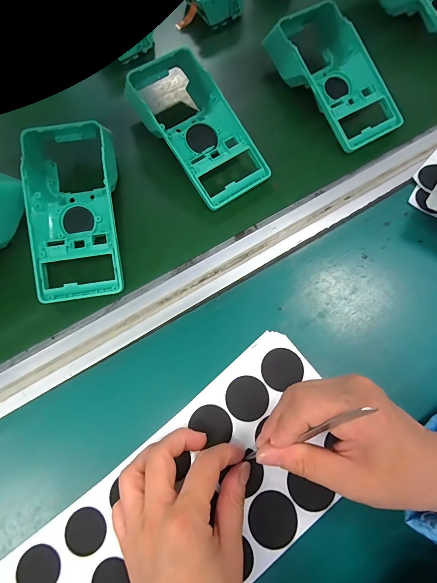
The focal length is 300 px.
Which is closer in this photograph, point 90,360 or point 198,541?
point 198,541

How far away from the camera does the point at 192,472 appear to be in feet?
0.63

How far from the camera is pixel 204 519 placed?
0.17 m

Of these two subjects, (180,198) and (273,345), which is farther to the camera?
(180,198)

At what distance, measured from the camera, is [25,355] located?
28.1 cm

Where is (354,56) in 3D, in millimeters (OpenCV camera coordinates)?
(161, -277, 358)

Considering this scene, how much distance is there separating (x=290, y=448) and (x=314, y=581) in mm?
134

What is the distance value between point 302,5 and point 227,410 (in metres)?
0.59

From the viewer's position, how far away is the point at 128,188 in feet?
1.13

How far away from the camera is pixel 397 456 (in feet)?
0.53

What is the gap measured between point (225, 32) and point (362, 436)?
521mm

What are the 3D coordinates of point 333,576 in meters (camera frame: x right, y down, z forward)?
(0.086, 0.214, 0.227)

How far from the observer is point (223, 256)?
0.30 m

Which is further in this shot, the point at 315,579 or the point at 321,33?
the point at 321,33

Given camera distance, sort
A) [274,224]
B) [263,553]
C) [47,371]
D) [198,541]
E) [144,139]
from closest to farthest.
[198,541] < [263,553] < [47,371] < [274,224] < [144,139]

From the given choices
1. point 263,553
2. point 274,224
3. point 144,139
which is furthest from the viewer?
point 144,139

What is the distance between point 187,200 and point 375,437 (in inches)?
10.79

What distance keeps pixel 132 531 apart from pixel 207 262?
0.711ft

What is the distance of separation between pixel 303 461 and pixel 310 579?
0.418 ft

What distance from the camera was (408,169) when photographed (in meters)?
0.33

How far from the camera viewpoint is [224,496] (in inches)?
8.17

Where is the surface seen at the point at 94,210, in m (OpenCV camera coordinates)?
(-0.126, -0.081, 0.305)

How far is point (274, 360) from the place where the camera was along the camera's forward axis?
0.26 meters
